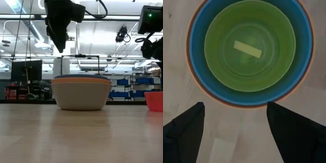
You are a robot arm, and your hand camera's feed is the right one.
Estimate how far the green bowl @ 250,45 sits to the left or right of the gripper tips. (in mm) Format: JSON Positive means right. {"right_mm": 33}
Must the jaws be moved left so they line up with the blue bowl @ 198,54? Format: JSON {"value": true}
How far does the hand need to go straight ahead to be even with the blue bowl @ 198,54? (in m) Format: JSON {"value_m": 0.100}
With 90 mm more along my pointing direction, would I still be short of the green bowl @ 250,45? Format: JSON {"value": true}
